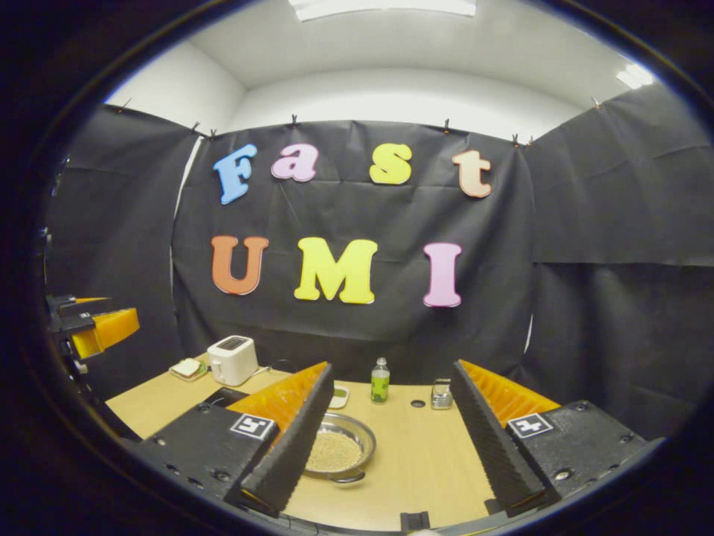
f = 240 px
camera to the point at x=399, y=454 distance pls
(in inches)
17.4 in

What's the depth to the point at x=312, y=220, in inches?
41.7 in

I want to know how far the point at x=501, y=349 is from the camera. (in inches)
35.9 in

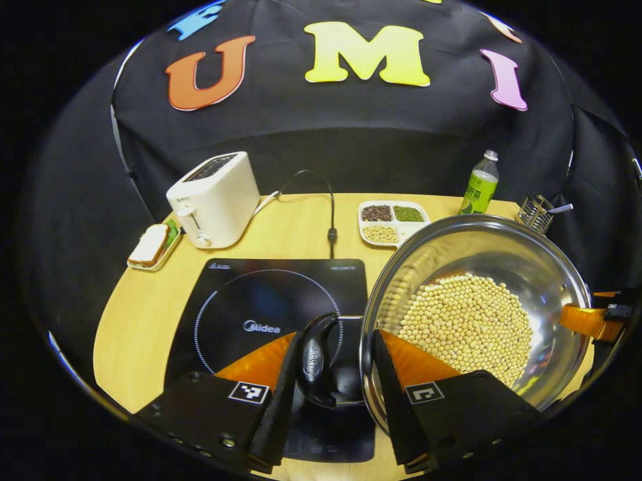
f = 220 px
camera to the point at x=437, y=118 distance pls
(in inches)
17.5 in

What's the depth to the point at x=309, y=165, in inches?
23.3 in

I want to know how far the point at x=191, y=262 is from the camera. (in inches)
15.7 in

